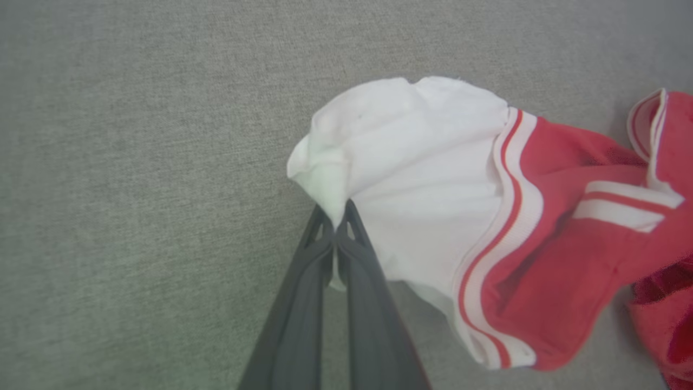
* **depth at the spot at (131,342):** 0.10 m.
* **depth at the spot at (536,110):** 0.17 m.
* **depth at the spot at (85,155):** 0.12 m.
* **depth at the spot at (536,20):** 0.21 m.
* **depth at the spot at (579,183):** 0.15 m.
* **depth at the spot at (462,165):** 0.14 m.
